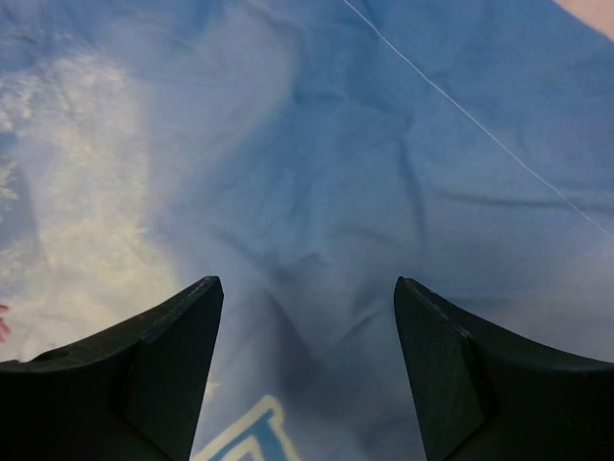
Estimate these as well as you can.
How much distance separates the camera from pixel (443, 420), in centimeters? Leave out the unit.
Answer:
9.4
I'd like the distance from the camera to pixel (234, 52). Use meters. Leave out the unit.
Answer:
0.185
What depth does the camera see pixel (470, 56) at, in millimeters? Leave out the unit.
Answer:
149
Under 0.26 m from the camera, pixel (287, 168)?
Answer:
yes
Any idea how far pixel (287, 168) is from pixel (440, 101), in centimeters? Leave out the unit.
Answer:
6.8
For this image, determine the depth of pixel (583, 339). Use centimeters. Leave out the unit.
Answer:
12.9
